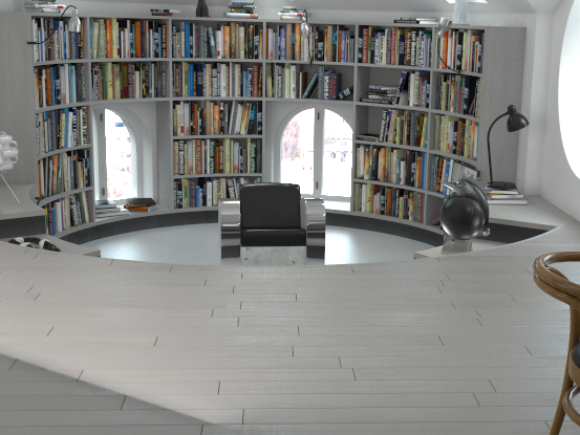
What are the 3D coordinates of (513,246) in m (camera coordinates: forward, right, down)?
(5.81, 1.42, 0.19)

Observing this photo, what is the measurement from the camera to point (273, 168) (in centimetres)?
998

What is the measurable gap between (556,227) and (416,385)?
318 centimetres

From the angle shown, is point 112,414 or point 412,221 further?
point 412,221

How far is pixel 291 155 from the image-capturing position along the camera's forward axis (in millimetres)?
33083

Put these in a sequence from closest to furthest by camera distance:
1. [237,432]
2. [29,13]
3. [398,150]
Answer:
[237,432] < [29,13] < [398,150]

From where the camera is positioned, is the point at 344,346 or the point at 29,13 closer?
the point at 344,346

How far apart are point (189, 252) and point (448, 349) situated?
4718 mm

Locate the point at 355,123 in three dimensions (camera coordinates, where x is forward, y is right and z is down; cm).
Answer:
(923, 65, -94)

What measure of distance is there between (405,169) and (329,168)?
24689 millimetres

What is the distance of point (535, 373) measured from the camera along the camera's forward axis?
3.69 meters

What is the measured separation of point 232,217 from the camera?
7.25 metres

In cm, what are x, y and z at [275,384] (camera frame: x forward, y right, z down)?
(357, -5, 64)

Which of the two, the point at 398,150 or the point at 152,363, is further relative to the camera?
the point at 398,150

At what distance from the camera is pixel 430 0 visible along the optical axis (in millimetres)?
8689

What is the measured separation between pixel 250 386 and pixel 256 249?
3776 mm

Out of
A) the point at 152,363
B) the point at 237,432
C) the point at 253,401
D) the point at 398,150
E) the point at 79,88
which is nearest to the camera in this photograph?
the point at 237,432

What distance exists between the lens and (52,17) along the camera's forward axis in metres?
8.44

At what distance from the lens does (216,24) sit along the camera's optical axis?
9501 millimetres

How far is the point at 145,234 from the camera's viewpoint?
29.7ft

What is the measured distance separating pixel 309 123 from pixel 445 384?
2983 centimetres

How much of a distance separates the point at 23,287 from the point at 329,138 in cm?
2897

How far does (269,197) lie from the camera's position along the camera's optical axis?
7.77 meters
